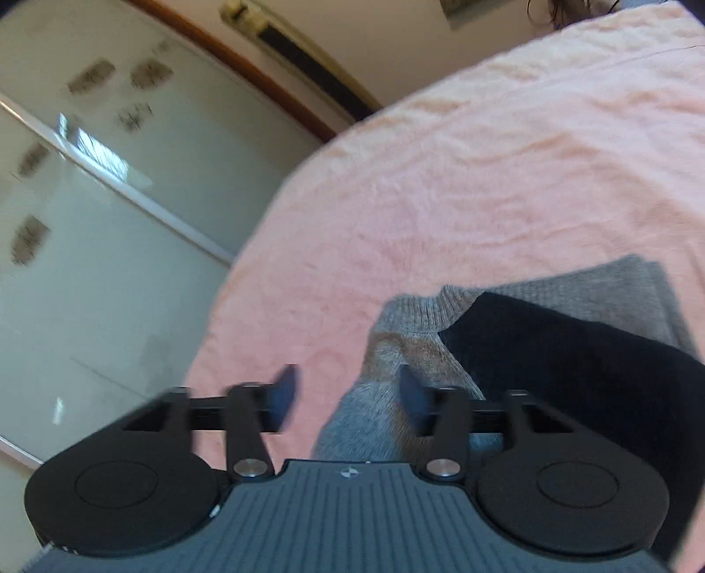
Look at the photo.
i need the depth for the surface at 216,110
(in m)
It's roughly 1.038 metres from the lens.
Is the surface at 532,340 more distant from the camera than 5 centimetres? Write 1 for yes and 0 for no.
1
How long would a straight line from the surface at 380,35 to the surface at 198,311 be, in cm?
About 110.7 centimetres.
